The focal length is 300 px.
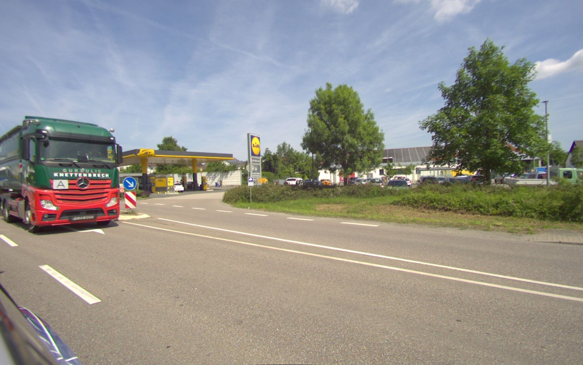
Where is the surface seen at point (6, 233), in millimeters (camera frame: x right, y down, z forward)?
(-9467, 1706, 10212)

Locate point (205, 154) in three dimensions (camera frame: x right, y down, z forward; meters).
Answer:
(-12.99, -4.22, 48.39)

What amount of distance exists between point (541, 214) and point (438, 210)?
3755mm

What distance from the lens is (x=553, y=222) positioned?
11.1 metres

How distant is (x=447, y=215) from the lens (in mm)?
13561

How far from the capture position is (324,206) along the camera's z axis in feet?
59.7

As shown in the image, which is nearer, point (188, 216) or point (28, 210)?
point (28, 210)

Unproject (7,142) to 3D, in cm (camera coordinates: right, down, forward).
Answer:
(-1143, -155, 1239)

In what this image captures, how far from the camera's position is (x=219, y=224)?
463 inches

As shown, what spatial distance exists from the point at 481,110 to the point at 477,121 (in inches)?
137

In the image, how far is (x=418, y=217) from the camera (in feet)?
43.4

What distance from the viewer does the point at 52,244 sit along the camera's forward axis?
26.5ft

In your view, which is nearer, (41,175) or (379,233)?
(379,233)

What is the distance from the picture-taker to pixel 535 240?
7246 millimetres

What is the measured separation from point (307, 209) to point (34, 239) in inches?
490

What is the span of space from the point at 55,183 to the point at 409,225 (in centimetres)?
1213

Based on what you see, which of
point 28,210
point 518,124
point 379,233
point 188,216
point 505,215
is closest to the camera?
point 379,233

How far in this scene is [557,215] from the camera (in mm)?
11331

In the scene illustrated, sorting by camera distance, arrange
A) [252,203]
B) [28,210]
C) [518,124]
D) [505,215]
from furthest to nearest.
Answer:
1. [252,203]
2. [518,124]
3. [505,215]
4. [28,210]

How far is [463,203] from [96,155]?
1608 centimetres

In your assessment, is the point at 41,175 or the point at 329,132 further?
the point at 329,132

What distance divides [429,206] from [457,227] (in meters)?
5.34

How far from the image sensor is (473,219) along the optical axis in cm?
1214
